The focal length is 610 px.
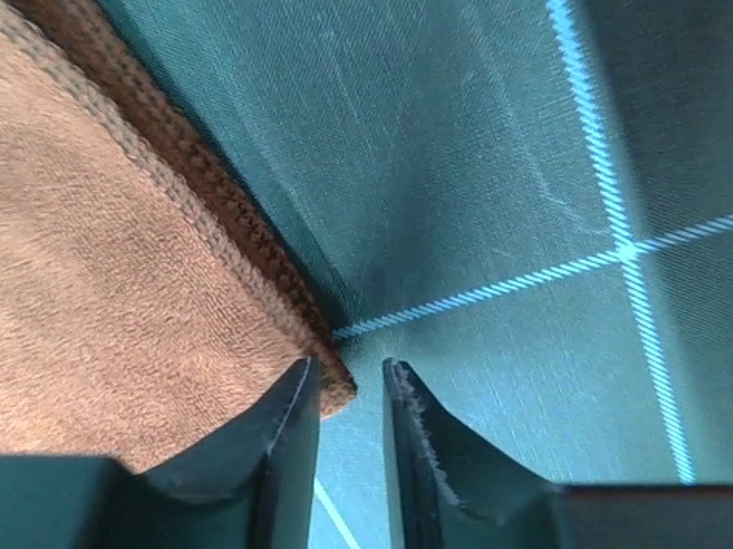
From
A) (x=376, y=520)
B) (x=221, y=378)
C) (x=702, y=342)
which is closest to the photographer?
(x=702, y=342)

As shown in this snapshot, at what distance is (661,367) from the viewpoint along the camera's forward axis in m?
0.15

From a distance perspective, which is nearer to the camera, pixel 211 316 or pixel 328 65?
pixel 328 65

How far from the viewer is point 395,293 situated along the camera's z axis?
0.15m

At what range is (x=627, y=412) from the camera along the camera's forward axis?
0.15 meters

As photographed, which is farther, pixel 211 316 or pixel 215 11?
pixel 211 316

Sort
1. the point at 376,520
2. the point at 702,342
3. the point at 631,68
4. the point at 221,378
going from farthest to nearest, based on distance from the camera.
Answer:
the point at 376,520 > the point at 221,378 > the point at 702,342 > the point at 631,68

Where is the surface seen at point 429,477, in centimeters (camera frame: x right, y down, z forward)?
(0.8, 2.7, 8.0)

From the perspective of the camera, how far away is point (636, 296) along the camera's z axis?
0.456ft

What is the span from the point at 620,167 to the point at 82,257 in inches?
5.25

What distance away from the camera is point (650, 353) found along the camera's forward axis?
14.5 centimetres

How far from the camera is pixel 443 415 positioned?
10.8 centimetres

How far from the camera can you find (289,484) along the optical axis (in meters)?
0.09

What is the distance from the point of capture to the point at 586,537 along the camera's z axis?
0.104 feet

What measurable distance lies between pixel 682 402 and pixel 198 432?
136 millimetres

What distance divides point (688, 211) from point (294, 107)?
0.09 metres

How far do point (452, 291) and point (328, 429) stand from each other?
0.06 m

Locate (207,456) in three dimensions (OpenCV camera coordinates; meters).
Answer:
(-0.023, 0.026, 0.085)

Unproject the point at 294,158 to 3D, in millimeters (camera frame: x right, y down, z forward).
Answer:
(-17, -27, 141)

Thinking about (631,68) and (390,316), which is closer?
(631,68)

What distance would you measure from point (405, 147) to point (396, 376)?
0.05 m

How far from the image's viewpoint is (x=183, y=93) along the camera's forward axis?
0.457 ft

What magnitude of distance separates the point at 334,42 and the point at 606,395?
0.11 meters
